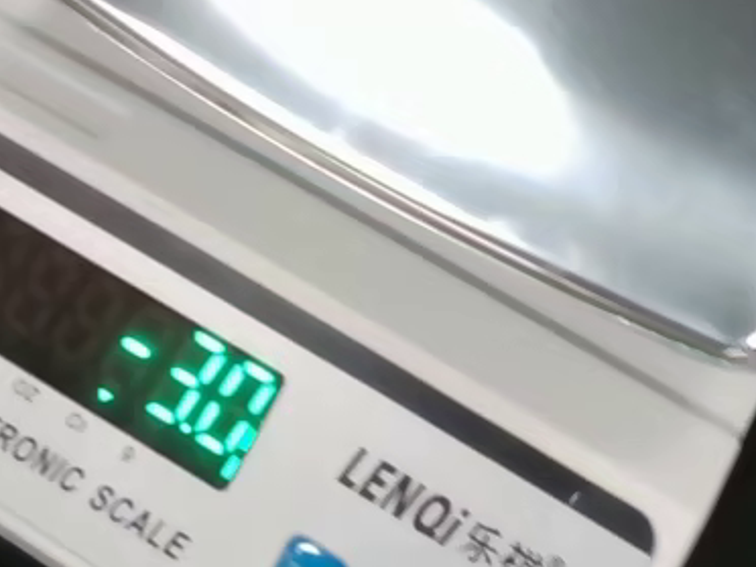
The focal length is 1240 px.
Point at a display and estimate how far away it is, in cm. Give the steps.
Pixel: (92, 336)
Edges: (68, 394), (131, 287)
Size in pixels = √((131 − 68)² + (394 − 287)²) = 124 px
Real size ≈ 2.5 cm
Distance = focal length × real size ÷ size in pixels = 1240 × 2.5 ÷ 124 = 25.0 cm
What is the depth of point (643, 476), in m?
0.235
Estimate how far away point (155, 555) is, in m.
0.244
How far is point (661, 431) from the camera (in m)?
0.239
